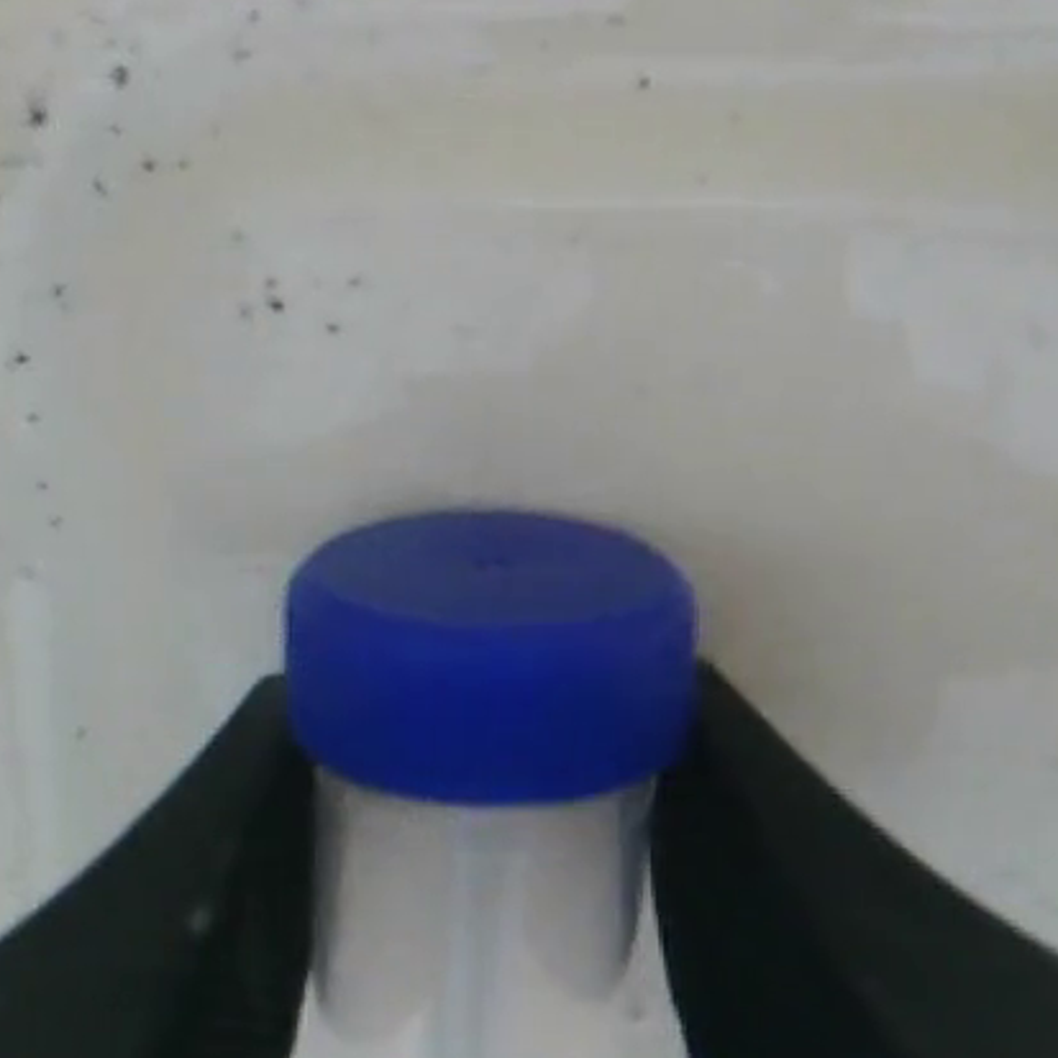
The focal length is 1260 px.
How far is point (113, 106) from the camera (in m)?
0.112
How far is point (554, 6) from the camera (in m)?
0.103
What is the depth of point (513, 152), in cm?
10.8
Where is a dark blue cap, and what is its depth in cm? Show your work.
Location: (477, 657)
Opposite edges: (288, 658), (692, 658)
Apparent size = 692 - 288 = 404 px
Physical size ~ 3.2 cm
Distance = focal length * physical size / apparent size = 1260 * 3.2 / 404 = 10.0 cm
